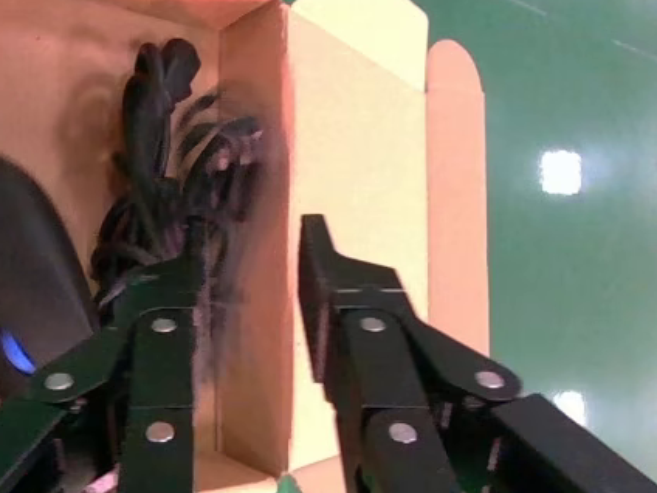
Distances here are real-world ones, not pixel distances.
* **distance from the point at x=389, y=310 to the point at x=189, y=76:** 23 centimetres
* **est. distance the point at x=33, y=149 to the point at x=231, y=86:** 10 centimetres
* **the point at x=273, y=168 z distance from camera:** 31 centimetres
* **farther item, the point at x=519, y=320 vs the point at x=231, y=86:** the point at x=519, y=320
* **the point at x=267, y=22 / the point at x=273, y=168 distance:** 7 centimetres
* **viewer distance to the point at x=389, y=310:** 12 centimetres
